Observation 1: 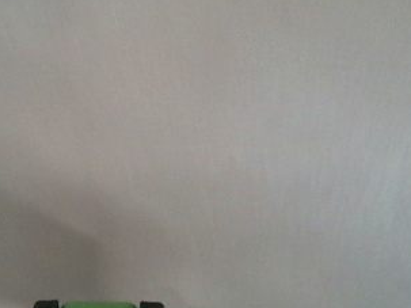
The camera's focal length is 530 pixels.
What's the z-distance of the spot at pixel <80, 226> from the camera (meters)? 0.175 m
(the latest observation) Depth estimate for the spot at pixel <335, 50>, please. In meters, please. 0.177 m
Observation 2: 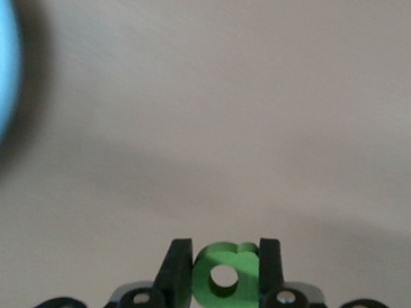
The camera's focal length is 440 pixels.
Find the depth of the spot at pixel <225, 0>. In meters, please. 0.262 m
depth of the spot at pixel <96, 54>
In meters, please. 0.278 m
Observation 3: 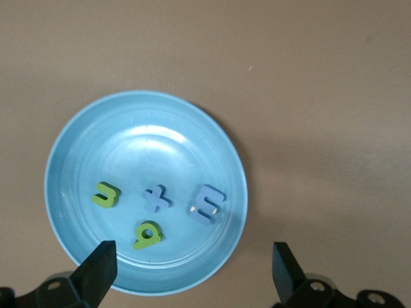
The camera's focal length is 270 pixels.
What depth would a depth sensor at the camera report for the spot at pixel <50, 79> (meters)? 0.281 m
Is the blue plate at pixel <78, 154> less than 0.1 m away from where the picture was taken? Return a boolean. false
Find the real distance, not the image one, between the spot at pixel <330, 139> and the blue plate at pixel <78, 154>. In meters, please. 0.249 m
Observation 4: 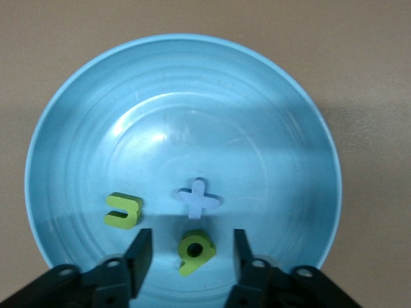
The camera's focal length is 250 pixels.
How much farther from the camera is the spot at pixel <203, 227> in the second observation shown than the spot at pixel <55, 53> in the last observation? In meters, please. 0.112 m
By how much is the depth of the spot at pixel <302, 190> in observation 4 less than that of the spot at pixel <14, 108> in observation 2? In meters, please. 0.123 m
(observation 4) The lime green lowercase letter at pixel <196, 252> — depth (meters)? 0.180 m
